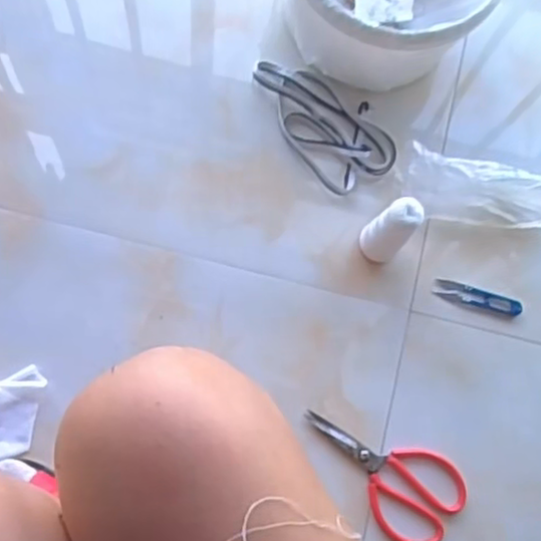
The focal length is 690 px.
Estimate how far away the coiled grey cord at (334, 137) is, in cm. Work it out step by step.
Endpoints: (259, 61), (353, 190)
Real size ≈ 18.2 cm
Apparent size = √((353 - 259)² + (190 - 61)²) = 160 px
Distance = focal length · real size / apparent size = 690 · 18.2 / 160 = 78.5 cm
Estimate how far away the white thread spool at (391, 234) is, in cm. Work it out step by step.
Endpoints: (364, 257), (419, 201)
Real size ≈ 8.2 cm
Apparent size = √((419 - 364)² + (257 - 201)²) = 78 px
Distance = focal length · real size / apparent size = 690 · 8.2 / 78 = 72.5 cm
